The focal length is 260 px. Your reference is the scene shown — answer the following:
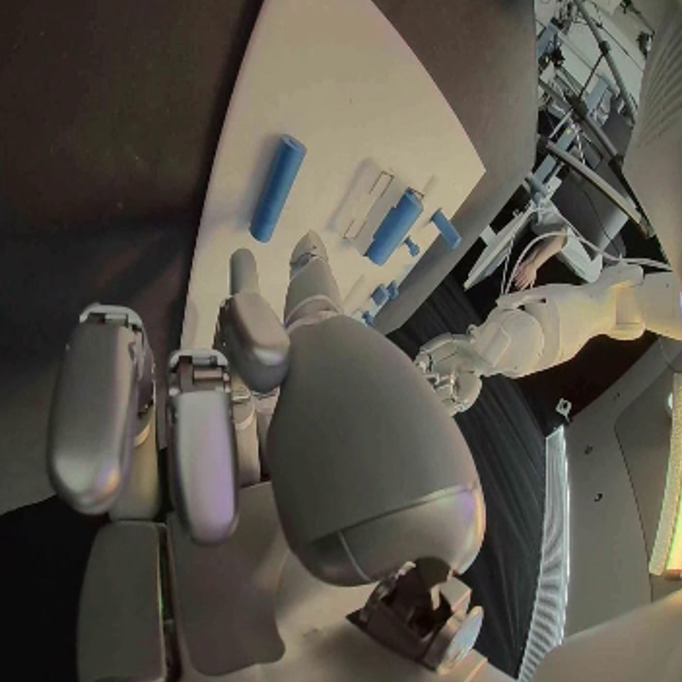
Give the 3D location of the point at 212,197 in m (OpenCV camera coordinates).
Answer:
(-0.064, -0.059, 0.113)

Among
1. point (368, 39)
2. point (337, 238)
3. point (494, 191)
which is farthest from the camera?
point (494, 191)

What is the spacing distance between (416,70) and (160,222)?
6.90 inches

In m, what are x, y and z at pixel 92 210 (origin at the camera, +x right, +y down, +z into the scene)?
(-0.108, -0.046, 0.074)

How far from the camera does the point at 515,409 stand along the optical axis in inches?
85.92

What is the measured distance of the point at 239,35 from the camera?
6.9 cm

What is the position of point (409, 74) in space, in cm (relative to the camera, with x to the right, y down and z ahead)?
(5.0, -13.6, 13.3)

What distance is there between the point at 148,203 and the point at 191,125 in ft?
0.121

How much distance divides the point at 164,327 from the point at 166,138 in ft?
0.376

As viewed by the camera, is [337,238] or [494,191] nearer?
[337,238]

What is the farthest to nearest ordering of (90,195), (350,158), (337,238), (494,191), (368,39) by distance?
(494,191) → (337,238) → (350,158) → (368,39) → (90,195)

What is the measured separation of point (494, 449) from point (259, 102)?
2.014 meters

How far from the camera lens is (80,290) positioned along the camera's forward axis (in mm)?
92

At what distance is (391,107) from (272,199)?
0.098 meters

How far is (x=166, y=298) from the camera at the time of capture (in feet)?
0.466

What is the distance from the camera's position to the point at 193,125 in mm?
85

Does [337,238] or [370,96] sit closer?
[370,96]

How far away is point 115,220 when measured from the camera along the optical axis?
0.284 ft

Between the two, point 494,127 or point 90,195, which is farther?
point 494,127

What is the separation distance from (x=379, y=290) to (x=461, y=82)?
0.240 meters

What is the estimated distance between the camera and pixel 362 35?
0.096 m

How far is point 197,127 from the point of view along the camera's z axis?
8.6 cm

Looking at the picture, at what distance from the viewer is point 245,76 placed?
81 mm
